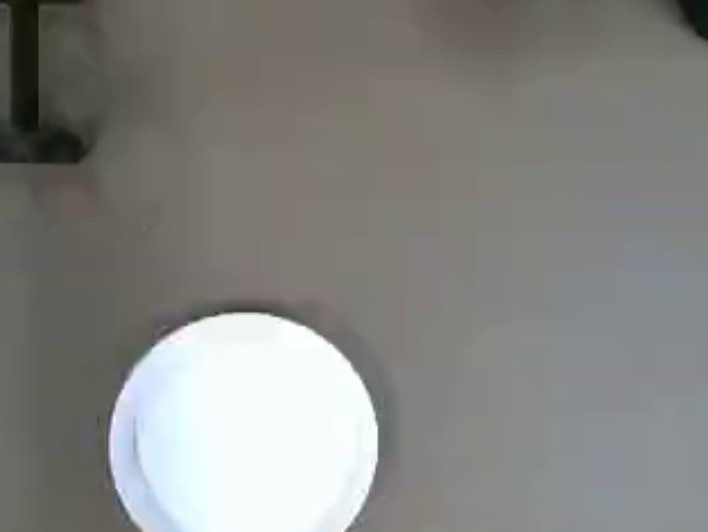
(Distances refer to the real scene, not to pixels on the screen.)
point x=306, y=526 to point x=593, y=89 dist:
14.5 inches
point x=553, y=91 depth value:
24.8 inches
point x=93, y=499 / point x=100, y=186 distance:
8.7 inches
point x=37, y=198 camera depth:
23.0 inches
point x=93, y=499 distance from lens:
23.6 inches
